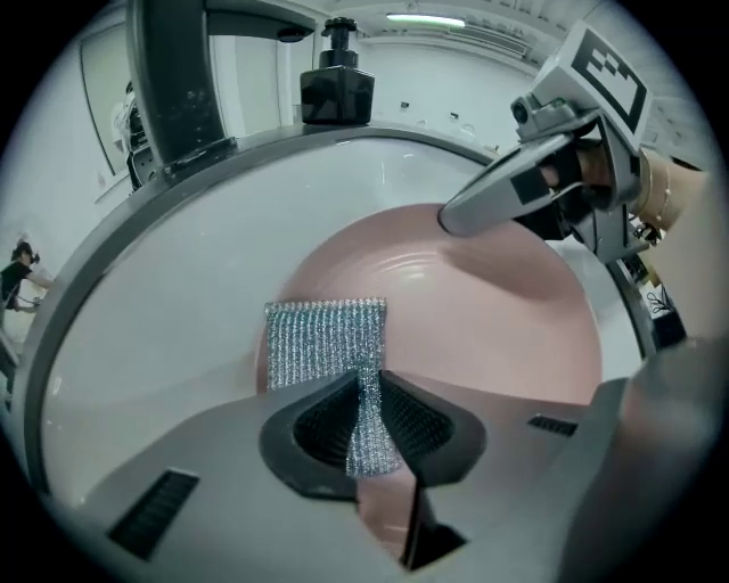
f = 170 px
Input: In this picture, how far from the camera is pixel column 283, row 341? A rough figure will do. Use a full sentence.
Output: From where the picture was taken, pixel column 283, row 341 is about 0.12 m away.
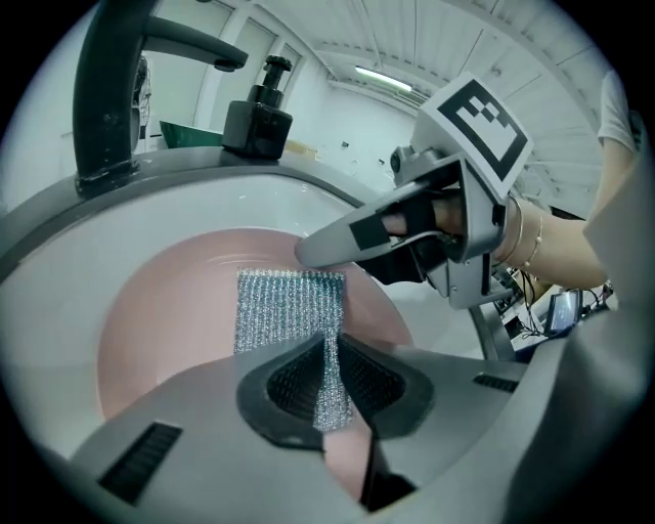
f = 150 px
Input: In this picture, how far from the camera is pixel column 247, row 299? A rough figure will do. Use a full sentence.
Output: From where the picture was taken, pixel column 247, row 299 is about 0.12 m away.
